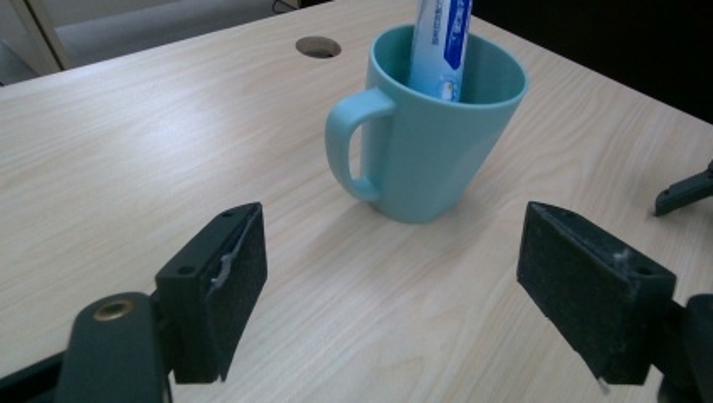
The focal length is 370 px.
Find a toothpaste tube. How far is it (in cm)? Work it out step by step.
Pixel: (426, 68)
Opposite edges: (412, 44), (462, 51)
Size in the image = sqrt((462 - 412)**2 + (51 - 44)**2) = 50 px
Real size ~ 2.8 cm
Distance = focal length * real size / size in the image = 370 * 2.8 / 50 = 20.7 cm
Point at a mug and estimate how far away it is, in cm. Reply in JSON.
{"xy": [429, 136], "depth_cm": 18.3}
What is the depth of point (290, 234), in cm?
22.8
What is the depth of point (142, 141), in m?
0.264
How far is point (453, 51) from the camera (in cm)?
18.6
